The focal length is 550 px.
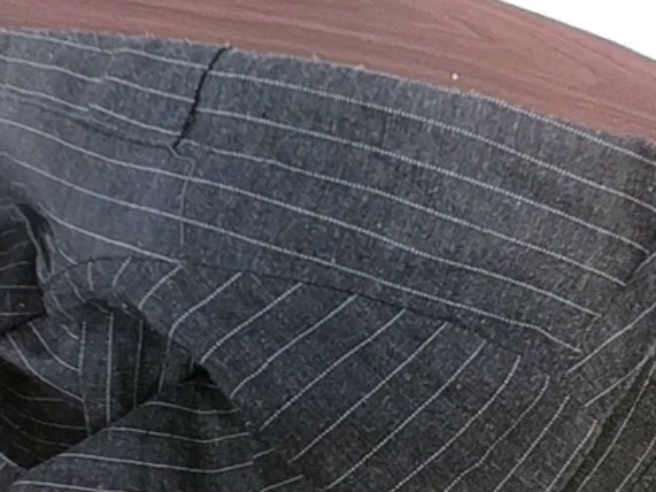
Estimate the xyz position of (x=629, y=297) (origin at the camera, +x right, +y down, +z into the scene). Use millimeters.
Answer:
(78, 13, 127)

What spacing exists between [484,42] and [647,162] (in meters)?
0.26

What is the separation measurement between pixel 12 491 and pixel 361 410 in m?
0.13

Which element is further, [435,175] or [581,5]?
[581,5]

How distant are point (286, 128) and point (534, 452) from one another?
10.6 centimetres

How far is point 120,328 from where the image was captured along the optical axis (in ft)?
0.62

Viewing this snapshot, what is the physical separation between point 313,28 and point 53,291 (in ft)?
0.81

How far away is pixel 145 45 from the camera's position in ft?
0.50

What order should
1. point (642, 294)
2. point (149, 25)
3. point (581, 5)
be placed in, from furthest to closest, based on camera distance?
point (581, 5)
point (149, 25)
point (642, 294)

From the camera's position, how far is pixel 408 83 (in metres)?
0.13

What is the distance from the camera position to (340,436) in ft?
0.41

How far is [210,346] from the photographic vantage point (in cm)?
13.1

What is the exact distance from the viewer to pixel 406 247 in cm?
13.6

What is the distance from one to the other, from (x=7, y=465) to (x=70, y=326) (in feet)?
0.19

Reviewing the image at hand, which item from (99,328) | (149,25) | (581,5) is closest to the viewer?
(99,328)

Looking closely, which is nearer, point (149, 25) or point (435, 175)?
point (435, 175)

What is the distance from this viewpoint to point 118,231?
14.0 cm

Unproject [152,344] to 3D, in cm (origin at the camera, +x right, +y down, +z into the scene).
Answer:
(-6.4, 3.6, 19.0)

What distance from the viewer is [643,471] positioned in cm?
13.6

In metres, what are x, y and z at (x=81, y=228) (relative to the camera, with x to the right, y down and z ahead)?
(-0.069, -0.005, 0.144)

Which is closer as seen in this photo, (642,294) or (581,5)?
(642,294)

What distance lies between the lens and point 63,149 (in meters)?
0.15

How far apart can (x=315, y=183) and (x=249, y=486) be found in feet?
0.33
